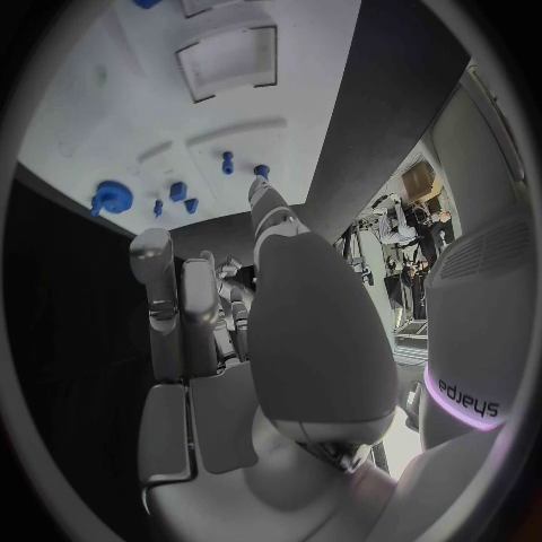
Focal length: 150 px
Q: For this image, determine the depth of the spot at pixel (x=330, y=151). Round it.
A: Roughly 18cm from the viewpoint.
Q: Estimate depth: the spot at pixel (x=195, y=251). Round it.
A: 46cm, roughly.
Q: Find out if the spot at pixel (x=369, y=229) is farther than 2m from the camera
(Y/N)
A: Y
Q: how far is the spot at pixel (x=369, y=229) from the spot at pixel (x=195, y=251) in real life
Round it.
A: It comes to 369cm.
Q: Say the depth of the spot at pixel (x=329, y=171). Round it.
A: Roughly 22cm from the viewpoint.
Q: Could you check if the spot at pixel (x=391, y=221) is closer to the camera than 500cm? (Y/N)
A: Y
